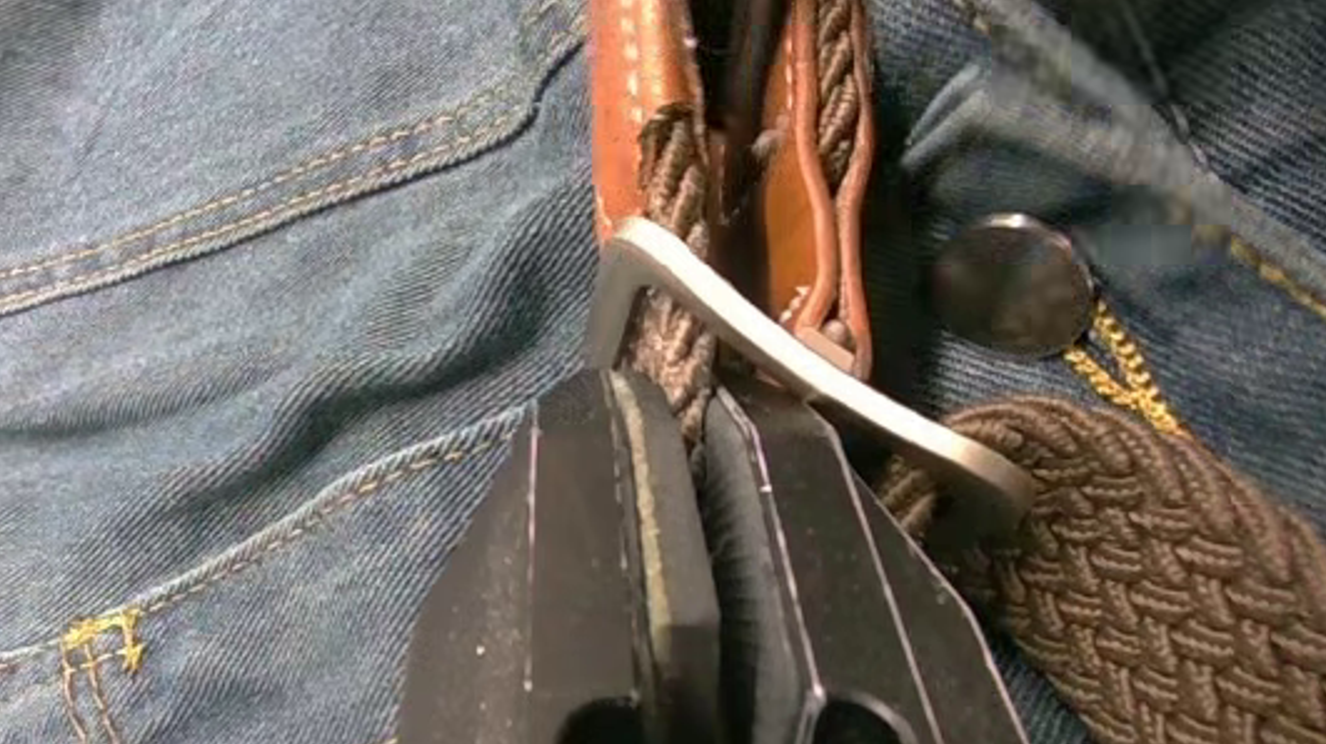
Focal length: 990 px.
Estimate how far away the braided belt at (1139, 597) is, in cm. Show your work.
Physical size ~ 2.4 cm
Edges: (1045, 674), (1265, 497)
Size in the image = sqrt((1265 - 1045)**2 + (674 - 497)**2) = 282 px
Depth = focal length * physical size / size in the image = 990 * 2.4 / 282 = 8.4 cm
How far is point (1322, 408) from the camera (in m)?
0.082
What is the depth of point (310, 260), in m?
0.162
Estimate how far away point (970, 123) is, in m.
0.092
